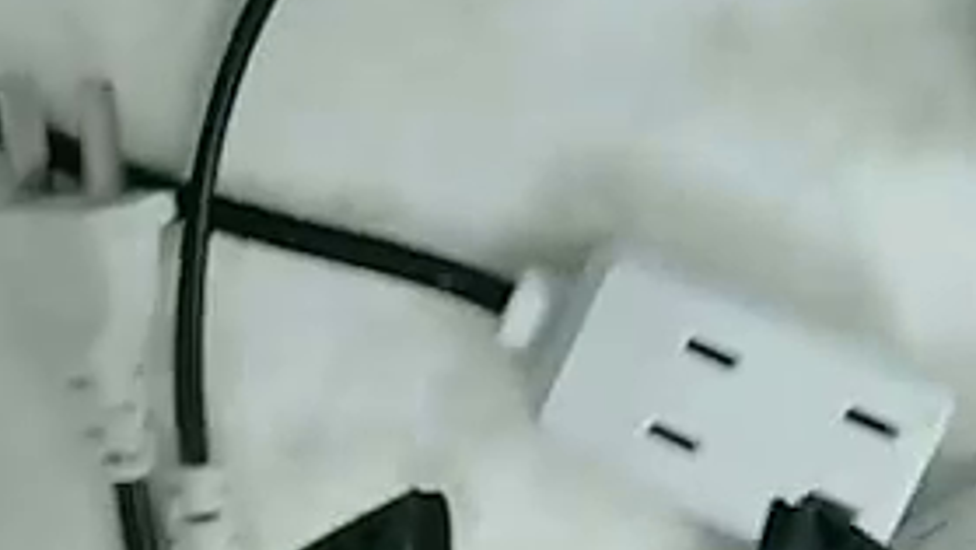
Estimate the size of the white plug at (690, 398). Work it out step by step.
True size: about 5.6 cm
Endpoints: (506, 326), (913, 486)
Size in the image = sqrt((913 - 506)^2 + (486 - 326)^2) = 437 px
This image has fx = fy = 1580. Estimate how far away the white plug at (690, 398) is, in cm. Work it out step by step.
Depth = focal length * true size / size in the image = 1580 * 5.6 / 437 = 20.2 cm
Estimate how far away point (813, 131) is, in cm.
21.2
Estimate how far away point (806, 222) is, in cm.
21.4
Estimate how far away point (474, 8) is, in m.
0.208
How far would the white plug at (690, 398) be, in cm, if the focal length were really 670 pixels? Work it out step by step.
Depth = focal length * true size / size in the image = 670 * 5.6 / 437 = 8.6 cm
